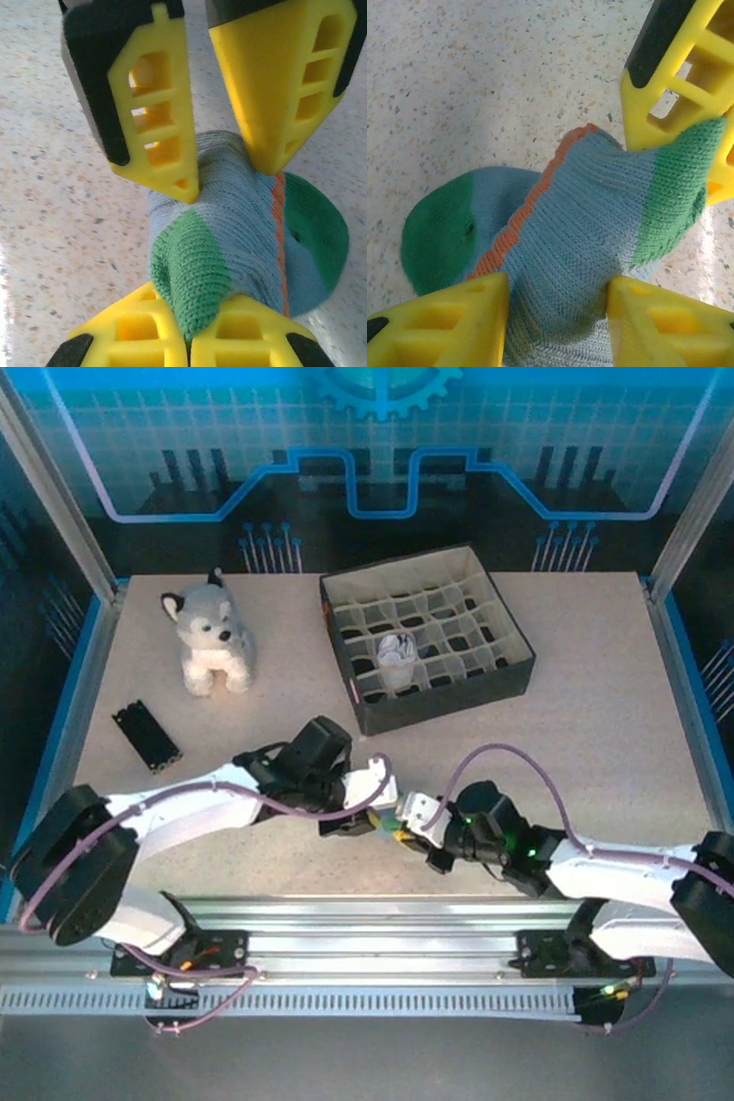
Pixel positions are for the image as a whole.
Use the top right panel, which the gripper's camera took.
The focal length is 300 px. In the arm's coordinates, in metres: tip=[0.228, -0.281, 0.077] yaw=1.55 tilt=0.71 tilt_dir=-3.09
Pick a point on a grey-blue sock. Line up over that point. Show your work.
Grey-blue sock: at (575, 229)
Where the gripper would land: (555, 292)
Offset right in the image ~ 0.007 m
Offset up in the image ~ 0.019 m
Image right, in the arm's axes = (cos(yaw), sin(yaw)) = (cos(1.55), sin(1.55)) = (0.021, 1.000)
Image up, in the arm's axes = (-sin(yaw), cos(yaw)) = (-1.000, 0.021)
Move = offset right * image right + offset up * image up = 0.007 * (0.021, 1.000) + 0.019 * (-1.000, 0.021) = (-0.019, 0.007) m
New position = tip + move = (0.228, -0.281) + (-0.019, 0.007) = (0.209, -0.274) m
Distance to move = sqrt((-0.019)**2 + 0.007**2) = 0.02025 m
Lined up before the move (within 0.02 m)? 0.02025 >= 0.02, so no
